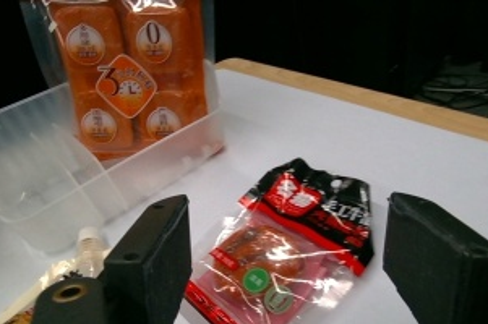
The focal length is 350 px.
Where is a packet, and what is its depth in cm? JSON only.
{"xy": [284, 261], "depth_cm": 23.3}
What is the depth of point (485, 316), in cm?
7.0
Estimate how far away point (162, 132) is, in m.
0.367
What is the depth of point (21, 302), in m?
0.263
